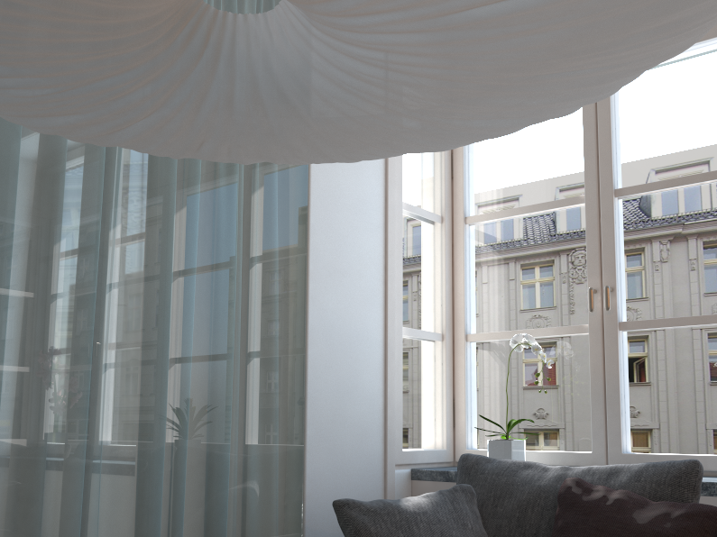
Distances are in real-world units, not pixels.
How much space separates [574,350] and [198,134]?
63.4m

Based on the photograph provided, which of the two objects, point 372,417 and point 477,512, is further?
point 372,417

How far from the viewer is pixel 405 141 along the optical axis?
4.51 ft

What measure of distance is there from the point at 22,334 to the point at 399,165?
1.80 metres

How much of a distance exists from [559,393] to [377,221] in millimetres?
61825

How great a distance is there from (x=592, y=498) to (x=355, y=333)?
1.10 m

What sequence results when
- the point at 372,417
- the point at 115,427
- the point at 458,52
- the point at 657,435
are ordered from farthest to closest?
the point at 657,435
the point at 372,417
the point at 115,427
the point at 458,52

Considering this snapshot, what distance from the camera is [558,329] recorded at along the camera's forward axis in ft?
10.6

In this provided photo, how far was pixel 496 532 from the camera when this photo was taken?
2.45m

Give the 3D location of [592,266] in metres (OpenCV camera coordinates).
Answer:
(0.93, -0.01, 3.17)

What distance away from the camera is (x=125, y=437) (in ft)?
7.15

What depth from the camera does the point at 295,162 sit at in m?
1.55

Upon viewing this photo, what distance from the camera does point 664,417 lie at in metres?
57.0

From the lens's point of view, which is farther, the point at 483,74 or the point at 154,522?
the point at 154,522

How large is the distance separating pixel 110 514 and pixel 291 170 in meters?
1.32

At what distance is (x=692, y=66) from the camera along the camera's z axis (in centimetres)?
2748

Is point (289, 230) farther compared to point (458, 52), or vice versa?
point (289, 230)

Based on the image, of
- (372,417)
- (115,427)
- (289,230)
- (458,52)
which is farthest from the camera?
(372,417)

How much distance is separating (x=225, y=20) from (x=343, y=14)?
0.23 m

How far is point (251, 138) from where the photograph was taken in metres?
1.35

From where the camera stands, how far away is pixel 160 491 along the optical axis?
2.24 m

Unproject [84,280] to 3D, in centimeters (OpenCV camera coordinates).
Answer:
(-73, 3, 215)

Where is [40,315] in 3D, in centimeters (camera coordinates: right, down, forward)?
(-81, 12, 204)
